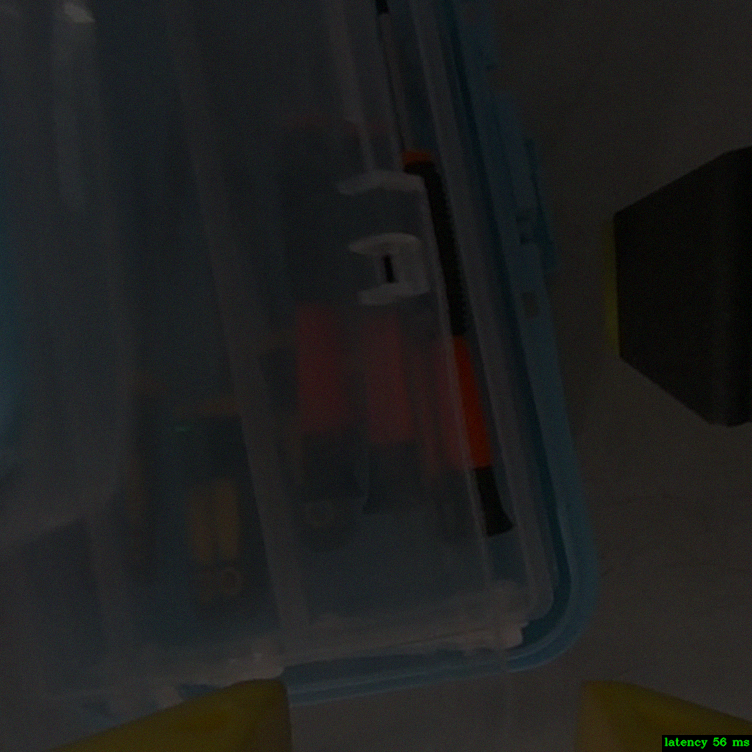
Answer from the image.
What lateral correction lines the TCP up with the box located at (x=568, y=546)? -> 3.5 centimetres to the right
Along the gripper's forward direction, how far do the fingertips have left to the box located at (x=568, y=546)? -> 9.7 centimetres
